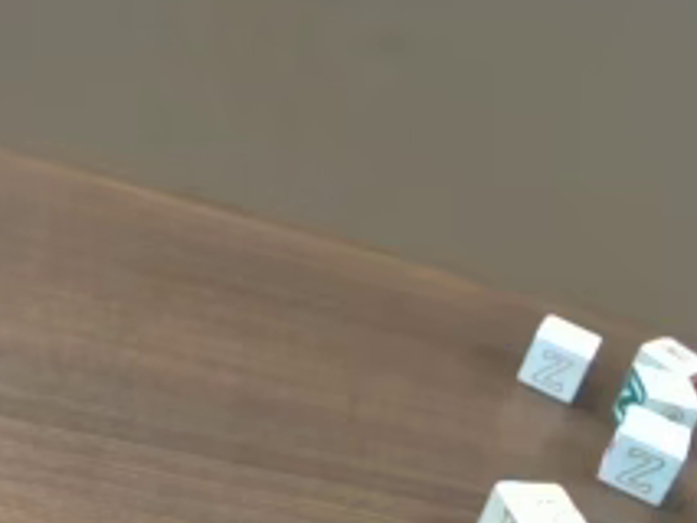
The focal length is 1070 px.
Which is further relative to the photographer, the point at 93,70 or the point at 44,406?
the point at 93,70

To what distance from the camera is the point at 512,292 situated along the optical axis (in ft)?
2.12

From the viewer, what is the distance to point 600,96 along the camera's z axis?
23.53 inches

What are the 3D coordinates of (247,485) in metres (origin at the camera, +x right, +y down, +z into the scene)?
(-0.039, 0.085, 0.399)

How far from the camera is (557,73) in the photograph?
593mm

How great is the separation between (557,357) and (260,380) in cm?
15.4

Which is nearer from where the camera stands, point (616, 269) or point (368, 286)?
point (368, 286)

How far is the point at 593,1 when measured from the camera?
577 millimetres

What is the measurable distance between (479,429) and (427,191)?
18.1 cm

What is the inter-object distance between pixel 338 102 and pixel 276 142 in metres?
0.04

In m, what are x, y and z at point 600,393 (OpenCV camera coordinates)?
(0.132, 0.070, 0.553)

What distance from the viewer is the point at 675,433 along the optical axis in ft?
1.56

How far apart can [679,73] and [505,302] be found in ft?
0.52

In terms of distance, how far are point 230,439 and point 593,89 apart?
301 mm

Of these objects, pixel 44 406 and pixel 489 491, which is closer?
pixel 44 406

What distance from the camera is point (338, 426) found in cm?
45.5

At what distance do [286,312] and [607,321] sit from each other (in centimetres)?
21.6

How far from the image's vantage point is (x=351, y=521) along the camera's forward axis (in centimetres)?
39.8

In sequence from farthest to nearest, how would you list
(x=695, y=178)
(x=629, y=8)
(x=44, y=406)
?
1. (x=695, y=178)
2. (x=629, y=8)
3. (x=44, y=406)

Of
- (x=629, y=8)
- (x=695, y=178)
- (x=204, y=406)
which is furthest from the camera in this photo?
(x=695, y=178)

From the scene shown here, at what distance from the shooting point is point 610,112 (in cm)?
60.2

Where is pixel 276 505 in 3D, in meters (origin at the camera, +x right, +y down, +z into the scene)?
(-0.027, 0.092, 0.393)

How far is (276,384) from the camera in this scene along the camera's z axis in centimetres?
47.1
